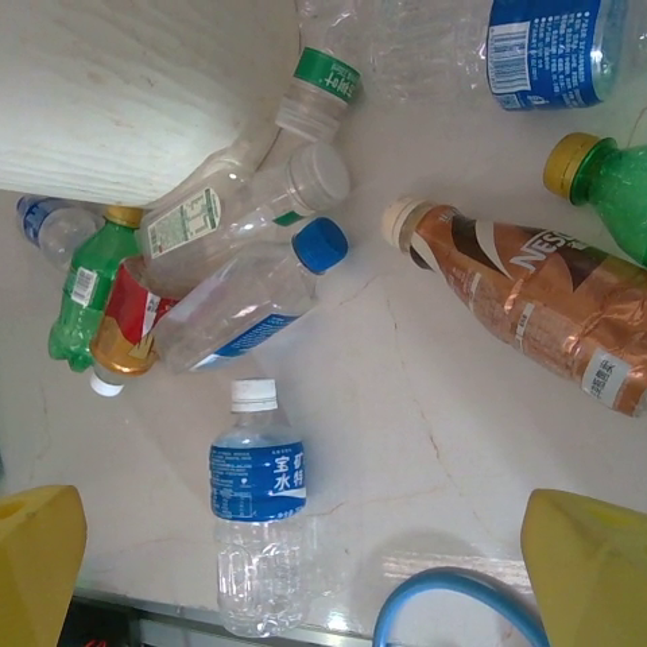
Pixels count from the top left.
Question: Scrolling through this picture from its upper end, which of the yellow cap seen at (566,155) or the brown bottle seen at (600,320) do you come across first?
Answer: the yellow cap

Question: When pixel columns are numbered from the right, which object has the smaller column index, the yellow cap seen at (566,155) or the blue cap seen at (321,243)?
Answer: the yellow cap

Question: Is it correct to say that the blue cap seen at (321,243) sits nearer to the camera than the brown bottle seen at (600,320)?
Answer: no

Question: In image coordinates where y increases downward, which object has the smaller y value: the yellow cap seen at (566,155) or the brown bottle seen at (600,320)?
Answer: the yellow cap

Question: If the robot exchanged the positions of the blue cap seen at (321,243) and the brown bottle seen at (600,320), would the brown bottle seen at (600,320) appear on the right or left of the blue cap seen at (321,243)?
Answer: left

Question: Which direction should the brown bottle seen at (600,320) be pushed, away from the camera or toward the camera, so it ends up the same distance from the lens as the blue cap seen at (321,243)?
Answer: away from the camera

